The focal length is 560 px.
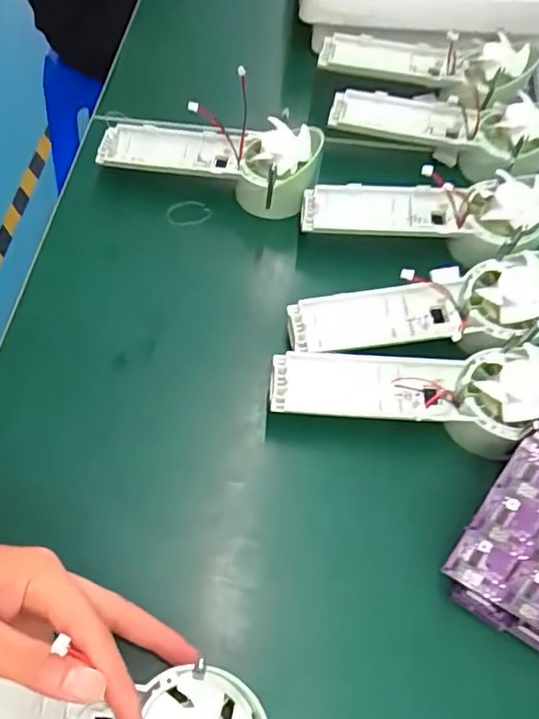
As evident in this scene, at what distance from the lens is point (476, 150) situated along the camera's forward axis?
1.612 ft

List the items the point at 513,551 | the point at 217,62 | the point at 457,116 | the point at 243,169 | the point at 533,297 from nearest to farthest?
the point at 513,551, the point at 533,297, the point at 243,169, the point at 457,116, the point at 217,62

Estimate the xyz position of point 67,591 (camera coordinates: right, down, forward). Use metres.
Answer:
(-0.096, 0.111, 0.244)

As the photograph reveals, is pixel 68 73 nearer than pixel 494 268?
No

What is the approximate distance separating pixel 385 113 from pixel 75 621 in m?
0.47

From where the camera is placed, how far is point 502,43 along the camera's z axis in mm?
529

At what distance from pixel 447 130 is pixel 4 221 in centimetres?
128.4

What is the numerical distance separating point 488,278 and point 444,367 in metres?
0.08

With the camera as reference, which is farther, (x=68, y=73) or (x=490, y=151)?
(x=68, y=73)

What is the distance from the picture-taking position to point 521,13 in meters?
0.55

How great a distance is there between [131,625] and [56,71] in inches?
43.61

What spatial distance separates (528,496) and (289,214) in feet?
0.92

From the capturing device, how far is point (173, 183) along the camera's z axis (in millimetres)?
467

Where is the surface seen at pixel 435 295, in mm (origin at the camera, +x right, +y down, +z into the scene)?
(109, -40, 407)

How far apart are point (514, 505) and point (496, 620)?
0.07 m

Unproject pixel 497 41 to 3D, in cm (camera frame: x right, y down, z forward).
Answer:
(18.3, -25.9, 53.0)

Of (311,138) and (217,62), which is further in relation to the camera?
(217,62)

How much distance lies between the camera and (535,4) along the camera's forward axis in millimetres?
543

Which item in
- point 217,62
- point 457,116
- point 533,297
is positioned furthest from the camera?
point 217,62

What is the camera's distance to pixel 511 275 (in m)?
0.39

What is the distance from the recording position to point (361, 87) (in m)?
0.53

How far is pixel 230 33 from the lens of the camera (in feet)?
3.26

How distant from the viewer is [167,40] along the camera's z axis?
103.5cm
